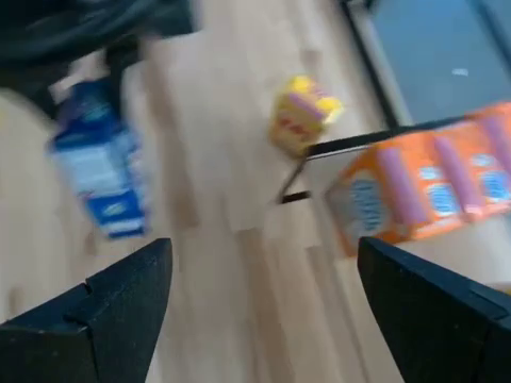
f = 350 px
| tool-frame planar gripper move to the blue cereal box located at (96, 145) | Left 10.7 cm and up 0.3 cm. |
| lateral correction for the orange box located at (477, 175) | Right 15.6 cm. |
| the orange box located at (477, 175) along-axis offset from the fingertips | 13.2 cm. |
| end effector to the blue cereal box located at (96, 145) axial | 13.5 cm. |
